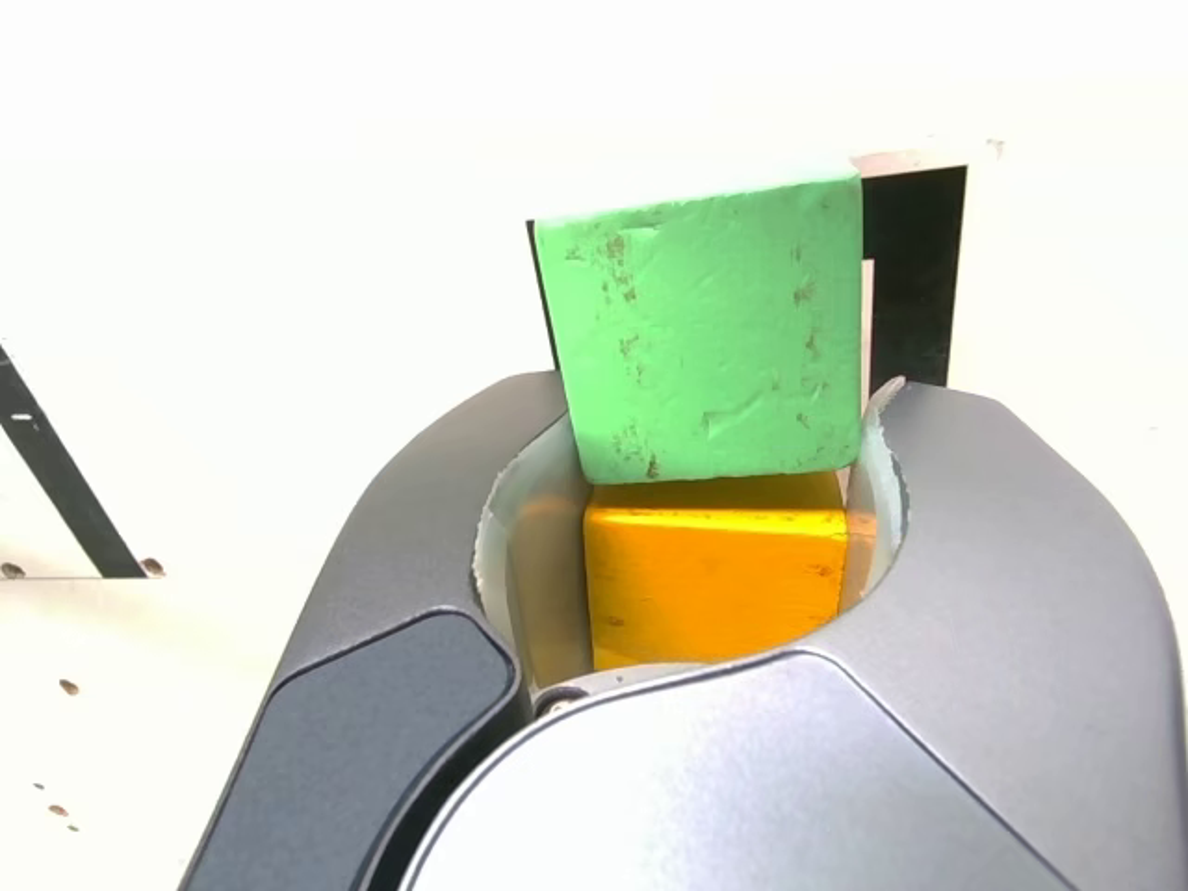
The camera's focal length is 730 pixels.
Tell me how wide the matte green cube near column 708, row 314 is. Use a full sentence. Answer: The matte green cube near column 708, row 314 measures 0.037 meters across.
